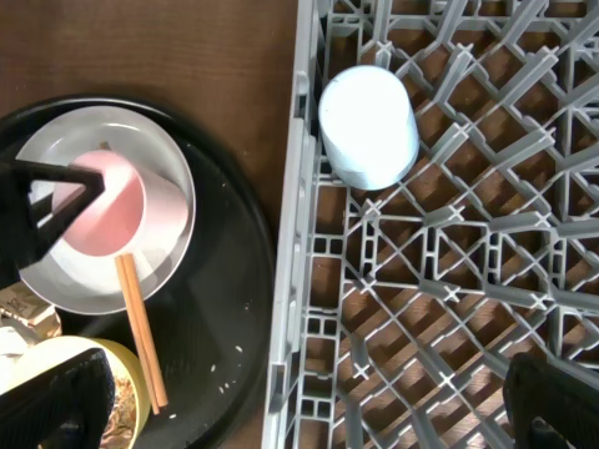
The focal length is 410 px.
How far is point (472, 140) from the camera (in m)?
0.340
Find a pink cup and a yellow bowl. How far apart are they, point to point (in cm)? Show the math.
Pink cup: pixel (137, 211), depth ≈ 30.7 cm
Yellow bowl: pixel (65, 347), depth ≈ 33.1 cm
Difference across the image ≈ 13.2 cm
Depth difference = 33.1 − 30.7 = 2.4 cm
Total distance = √(difference across the image² + depth difference²) = √(13.2² + 2.4²) = 13.4 cm
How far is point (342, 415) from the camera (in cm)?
33.5
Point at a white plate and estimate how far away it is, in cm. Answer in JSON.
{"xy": [71, 278], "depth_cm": 37.6}
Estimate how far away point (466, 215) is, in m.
0.338
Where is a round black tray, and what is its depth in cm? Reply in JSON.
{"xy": [210, 309], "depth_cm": 36.1}
